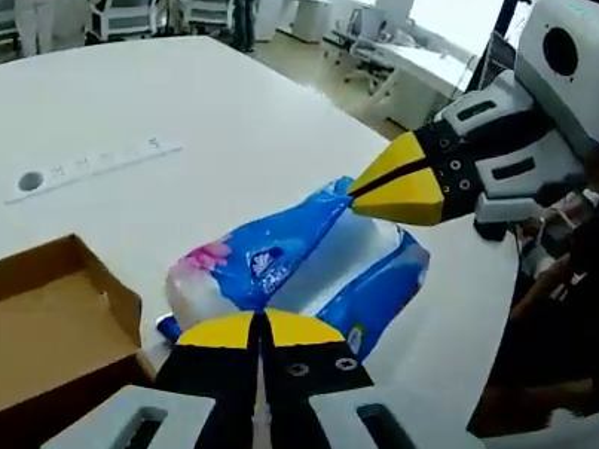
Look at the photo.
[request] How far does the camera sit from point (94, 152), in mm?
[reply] 396 mm
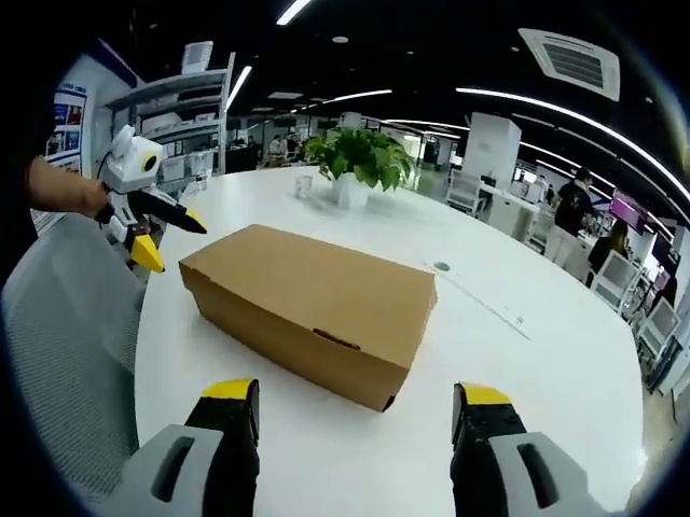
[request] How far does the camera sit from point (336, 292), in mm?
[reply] 220 mm
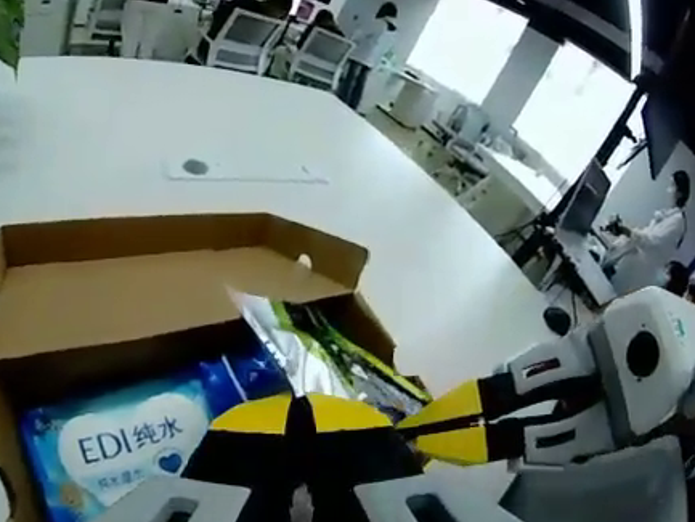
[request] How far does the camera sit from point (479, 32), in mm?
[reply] 4266 mm
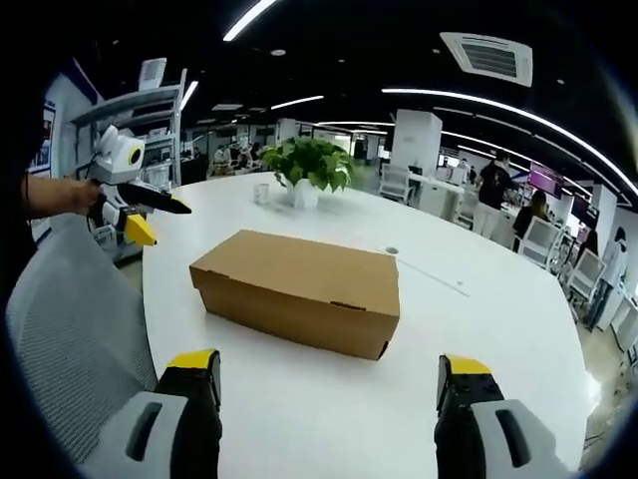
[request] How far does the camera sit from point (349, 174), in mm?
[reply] 799 mm
